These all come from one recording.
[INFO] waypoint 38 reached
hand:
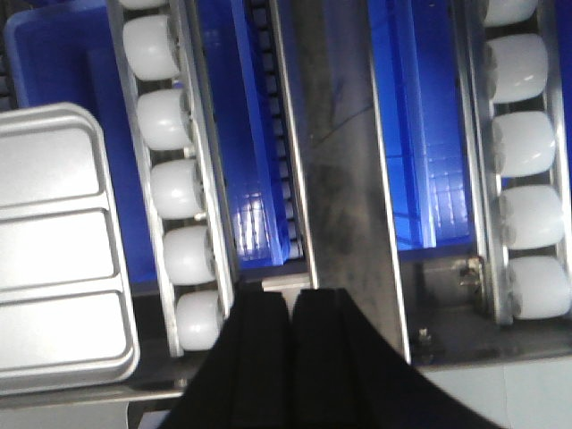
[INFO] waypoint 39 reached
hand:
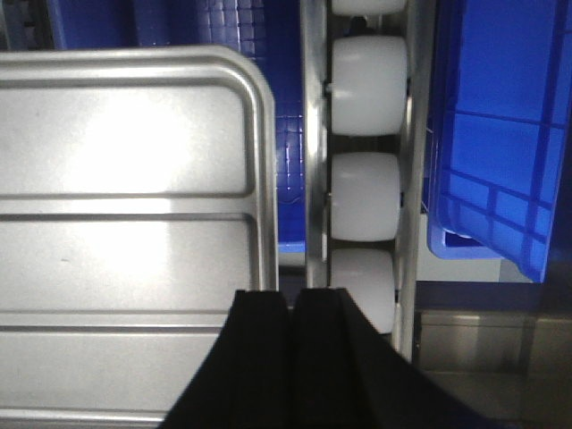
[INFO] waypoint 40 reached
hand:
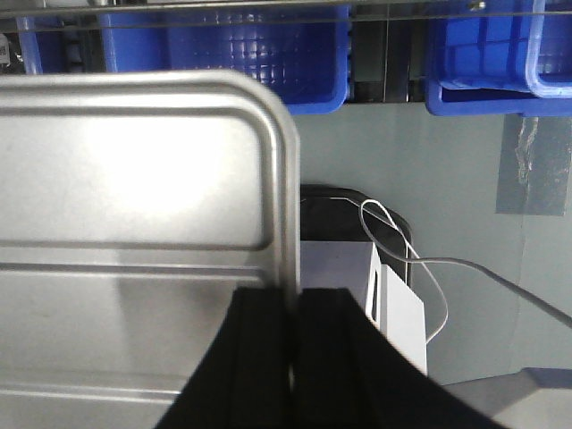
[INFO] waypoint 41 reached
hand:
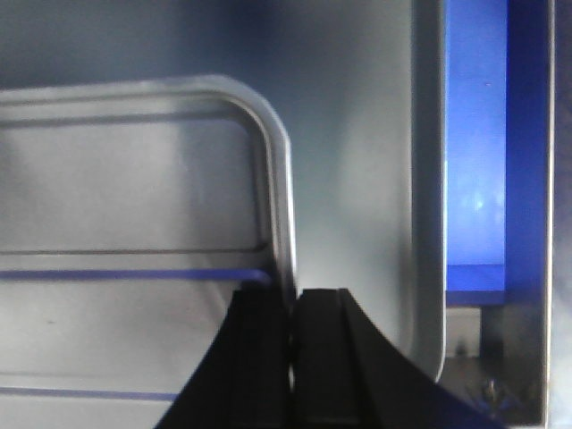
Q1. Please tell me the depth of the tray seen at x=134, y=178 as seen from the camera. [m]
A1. 0.12 m.

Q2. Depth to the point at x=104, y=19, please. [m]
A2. 0.22 m.

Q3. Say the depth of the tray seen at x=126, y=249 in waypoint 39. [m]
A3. 0.15 m.

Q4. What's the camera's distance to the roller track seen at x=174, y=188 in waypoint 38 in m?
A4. 0.22 m.

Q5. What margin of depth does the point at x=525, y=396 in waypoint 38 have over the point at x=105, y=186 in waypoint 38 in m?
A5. 0.78 m.

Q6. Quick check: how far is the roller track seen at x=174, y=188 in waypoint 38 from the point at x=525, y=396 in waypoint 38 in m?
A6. 1.08 m.

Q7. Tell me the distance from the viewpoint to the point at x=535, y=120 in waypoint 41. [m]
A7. 0.21 m.

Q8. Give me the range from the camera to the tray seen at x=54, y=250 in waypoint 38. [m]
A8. 0.23 m.

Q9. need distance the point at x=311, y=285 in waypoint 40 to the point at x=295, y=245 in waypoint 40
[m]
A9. 0.57 m.

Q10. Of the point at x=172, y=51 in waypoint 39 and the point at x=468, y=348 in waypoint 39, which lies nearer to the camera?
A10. The point at x=172, y=51 in waypoint 39.

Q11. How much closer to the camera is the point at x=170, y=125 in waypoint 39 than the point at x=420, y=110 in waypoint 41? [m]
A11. 0.09 m.

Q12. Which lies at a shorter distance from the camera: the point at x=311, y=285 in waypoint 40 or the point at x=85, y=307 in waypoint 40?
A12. The point at x=85, y=307 in waypoint 40.

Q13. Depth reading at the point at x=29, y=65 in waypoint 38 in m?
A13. 0.58 m.

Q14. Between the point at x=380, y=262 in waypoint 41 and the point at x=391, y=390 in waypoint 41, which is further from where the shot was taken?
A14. The point at x=380, y=262 in waypoint 41.

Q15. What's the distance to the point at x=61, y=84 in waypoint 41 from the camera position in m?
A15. 0.22 m.

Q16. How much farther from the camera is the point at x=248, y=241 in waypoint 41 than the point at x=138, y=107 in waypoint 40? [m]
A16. 0.02 m.

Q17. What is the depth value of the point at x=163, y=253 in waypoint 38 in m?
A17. 0.23 m.

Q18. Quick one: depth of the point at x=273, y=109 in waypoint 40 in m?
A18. 0.10 m.

